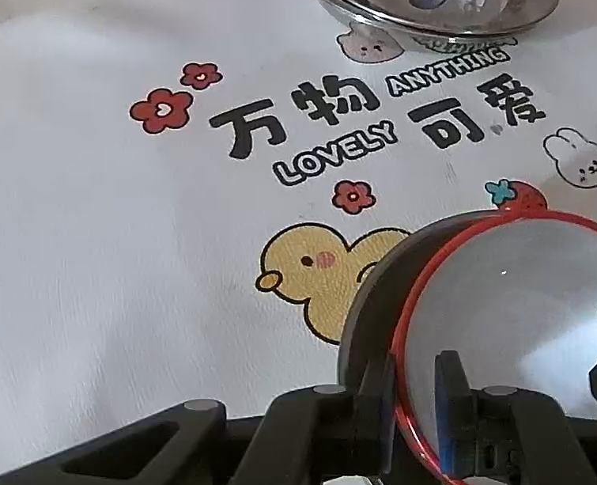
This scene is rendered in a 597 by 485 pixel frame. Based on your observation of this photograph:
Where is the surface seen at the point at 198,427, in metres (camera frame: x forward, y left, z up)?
(0.094, 0.017, -0.030)

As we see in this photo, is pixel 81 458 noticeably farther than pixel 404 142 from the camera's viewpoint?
No

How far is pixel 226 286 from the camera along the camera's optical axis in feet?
0.780

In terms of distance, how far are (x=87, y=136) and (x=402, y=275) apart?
17.9 cm

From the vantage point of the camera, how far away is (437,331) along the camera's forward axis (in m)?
0.159

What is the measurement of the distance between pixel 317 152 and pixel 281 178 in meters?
0.023

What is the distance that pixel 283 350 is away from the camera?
8.81 inches

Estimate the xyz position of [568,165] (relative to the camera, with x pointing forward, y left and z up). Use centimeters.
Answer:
(28.3, -13.9, 4.0)

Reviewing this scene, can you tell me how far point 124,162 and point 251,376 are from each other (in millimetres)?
118

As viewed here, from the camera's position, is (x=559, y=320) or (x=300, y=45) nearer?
(x=559, y=320)

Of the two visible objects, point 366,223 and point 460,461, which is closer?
point 460,461

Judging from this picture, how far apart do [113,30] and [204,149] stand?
11.0cm

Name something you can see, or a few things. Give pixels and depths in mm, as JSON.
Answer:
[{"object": "white printed cloth", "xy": [95, 194], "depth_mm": 258}, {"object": "yellow duck", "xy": [316, 273], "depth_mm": 243}, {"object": "red-rimmed white bowl", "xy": [538, 305], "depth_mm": 168}]

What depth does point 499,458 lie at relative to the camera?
9.8 cm

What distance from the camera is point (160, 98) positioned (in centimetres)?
29.1

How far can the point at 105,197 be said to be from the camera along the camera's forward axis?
0.257m

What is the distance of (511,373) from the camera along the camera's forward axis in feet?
0.544

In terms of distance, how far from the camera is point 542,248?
16.3cm
